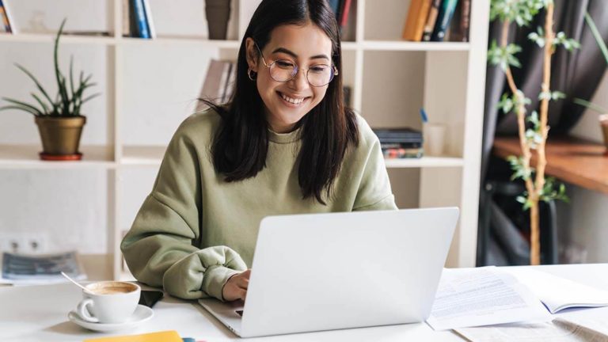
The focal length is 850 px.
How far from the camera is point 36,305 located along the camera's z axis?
1446 millimetres

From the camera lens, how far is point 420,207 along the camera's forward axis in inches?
131

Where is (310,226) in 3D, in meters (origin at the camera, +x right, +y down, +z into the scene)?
(0.01, 0.08, 1.23)

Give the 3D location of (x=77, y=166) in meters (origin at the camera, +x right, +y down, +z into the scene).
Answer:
(-0.71, -0.01, 2.69)

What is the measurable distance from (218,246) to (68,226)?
1.89 metres

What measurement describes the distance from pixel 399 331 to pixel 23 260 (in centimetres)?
186

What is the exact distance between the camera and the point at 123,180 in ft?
10.9

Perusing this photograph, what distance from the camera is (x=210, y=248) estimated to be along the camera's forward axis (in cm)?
157

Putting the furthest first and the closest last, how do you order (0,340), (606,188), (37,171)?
(37,171) → (606,188) → (0,340)

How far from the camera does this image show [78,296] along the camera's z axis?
1.50 meters

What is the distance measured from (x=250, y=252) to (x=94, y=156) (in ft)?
3.94

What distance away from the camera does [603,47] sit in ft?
10.6

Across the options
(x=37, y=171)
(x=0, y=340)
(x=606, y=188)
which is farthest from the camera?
(x=37, y=171)

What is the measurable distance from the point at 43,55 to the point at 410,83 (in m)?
1.41

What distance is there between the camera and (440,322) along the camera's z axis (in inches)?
56.4

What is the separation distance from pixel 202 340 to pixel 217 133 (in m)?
0.59

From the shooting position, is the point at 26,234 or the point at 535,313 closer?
the point at 535,313

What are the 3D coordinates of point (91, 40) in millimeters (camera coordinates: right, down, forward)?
(-660, -405, 2645)

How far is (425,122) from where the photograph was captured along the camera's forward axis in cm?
302

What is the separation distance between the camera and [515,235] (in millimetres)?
3430

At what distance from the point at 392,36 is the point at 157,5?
905 mm

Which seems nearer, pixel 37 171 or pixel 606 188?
pixel 606 188
